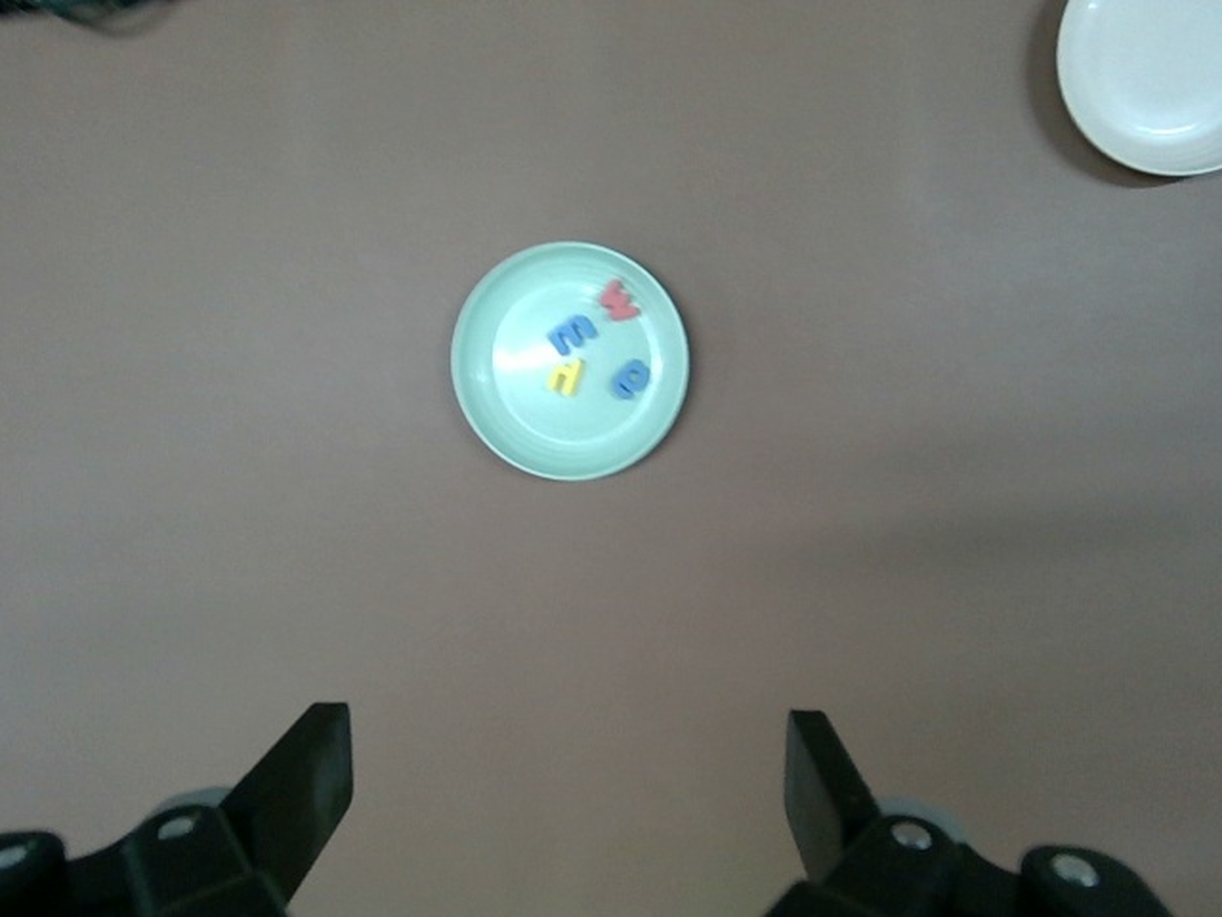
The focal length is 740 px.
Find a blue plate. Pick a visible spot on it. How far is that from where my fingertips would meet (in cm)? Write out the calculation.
Where the fingertips would meet: pixel (570, 746), depth ≈ 16.4 cm
Blue plate: pixel (569, 342), depth ≈ 64.5 cm
Forward = object depth − fingertip depth = 64.5 − 16.4 = 48.1 cm
Right of the fingertips ≈ -3.1 cm
Down from the fingertips ≈ -17.0 cm
Total distance = √(forward² + right² + down²) = √(48.1² + (-3.1)² + (-17.0)²) = 51.1 cm
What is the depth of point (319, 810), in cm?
13.5
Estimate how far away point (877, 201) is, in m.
0.622
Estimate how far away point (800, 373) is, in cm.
64.1
